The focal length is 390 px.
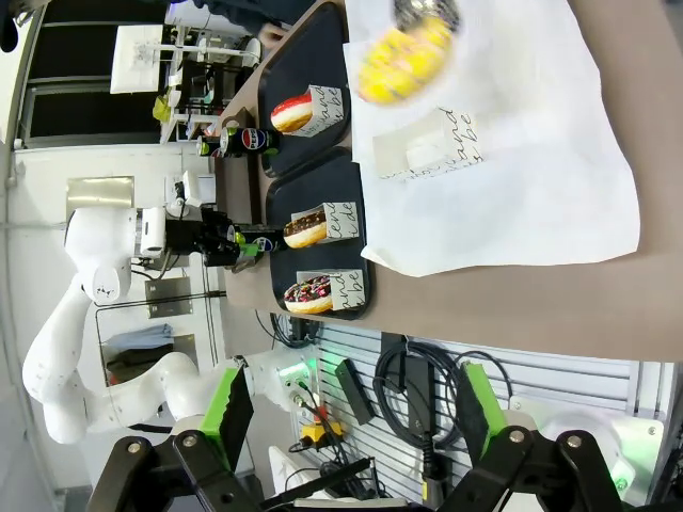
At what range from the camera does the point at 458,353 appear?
20.28 inches

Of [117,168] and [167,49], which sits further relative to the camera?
[117,168]

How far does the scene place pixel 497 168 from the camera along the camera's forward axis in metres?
0.347

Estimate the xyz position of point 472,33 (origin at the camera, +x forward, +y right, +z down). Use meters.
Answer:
(0.338, 0.142, -0.244)

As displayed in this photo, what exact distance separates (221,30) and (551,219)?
2882 millimetres

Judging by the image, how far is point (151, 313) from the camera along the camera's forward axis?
3090 millimetres

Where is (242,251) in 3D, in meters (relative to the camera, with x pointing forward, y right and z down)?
(0.613, -0.150, -0.027)

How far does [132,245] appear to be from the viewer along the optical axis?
537mm

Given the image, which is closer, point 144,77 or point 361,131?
point 361,131

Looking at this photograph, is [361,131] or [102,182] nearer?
[361,131]

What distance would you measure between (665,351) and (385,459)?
1.913 ft

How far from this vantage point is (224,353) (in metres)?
3.339

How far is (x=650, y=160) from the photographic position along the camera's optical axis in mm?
230

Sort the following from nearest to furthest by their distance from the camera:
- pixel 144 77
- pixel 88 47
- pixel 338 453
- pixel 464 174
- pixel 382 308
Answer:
pixel 464 174
pixel 382 308
pixel 338 453
pixel 144 77
pixel 88 47

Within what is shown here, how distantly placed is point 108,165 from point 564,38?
3558mm

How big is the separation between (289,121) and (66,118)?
3.496 metres

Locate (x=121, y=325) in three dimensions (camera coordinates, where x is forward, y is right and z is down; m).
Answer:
(2.973, -1.841, 0.495)

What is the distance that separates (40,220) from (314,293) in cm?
336.2

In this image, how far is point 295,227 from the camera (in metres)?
0.567

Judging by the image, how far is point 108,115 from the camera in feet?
9.810

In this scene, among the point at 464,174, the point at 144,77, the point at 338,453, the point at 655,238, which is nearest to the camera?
the point at 655,238

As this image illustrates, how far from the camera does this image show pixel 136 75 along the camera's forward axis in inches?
83.52

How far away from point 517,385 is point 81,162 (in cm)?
361.7
